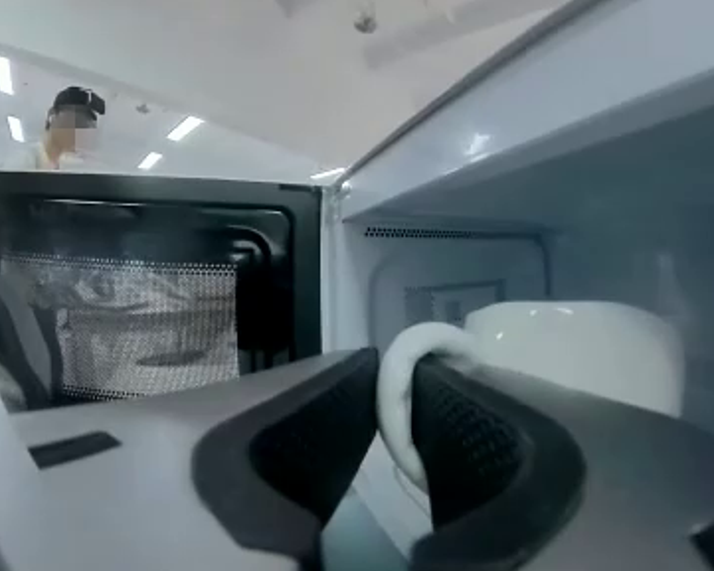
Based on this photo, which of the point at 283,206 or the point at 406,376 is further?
the point at 283,206

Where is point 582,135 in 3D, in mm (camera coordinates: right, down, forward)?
(57, -35, 55)

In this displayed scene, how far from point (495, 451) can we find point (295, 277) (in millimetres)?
179

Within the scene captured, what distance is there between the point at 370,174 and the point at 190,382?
0.208m

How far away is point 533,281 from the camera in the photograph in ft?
1.041

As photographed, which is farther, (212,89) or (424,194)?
(212,89)

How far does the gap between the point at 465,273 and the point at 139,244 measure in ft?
0.929

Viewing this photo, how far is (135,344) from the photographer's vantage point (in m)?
0.216

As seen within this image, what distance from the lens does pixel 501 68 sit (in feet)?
0.224

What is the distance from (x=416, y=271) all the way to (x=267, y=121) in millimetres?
2853

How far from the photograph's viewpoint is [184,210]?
201 mm

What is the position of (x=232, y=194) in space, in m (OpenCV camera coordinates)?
(-0.092, -0.062, 0.205)

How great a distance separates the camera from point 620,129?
0.155ft

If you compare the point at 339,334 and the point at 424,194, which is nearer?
the point at 424,194

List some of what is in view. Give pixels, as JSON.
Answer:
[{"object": "white cup", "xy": [582, 348]}]

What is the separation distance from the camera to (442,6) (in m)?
2.114

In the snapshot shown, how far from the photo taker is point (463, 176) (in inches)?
3.88

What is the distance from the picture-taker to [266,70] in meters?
2.334
